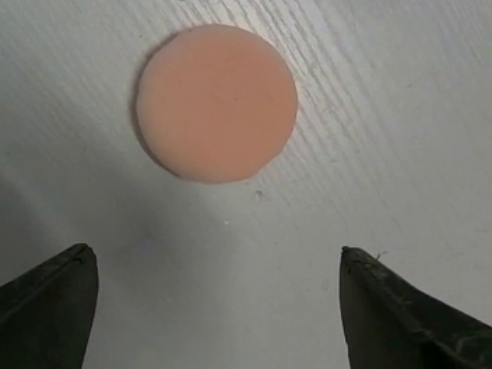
The approach depth from the fingertips to the peach-pink disc at <215, 92> is about 75 mm.
